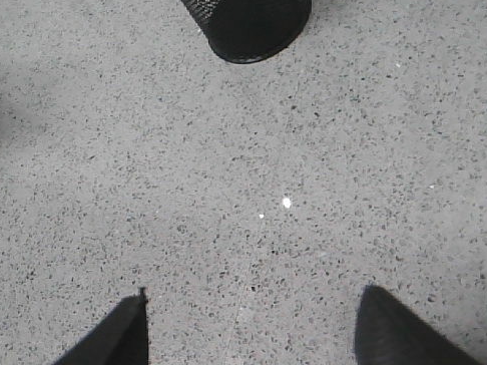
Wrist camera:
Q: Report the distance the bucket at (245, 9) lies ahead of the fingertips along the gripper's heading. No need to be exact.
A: 0.24 metres
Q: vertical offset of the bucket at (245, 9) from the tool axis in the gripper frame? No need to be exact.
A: up by 0.07 metres
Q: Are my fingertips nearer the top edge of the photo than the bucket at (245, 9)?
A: no
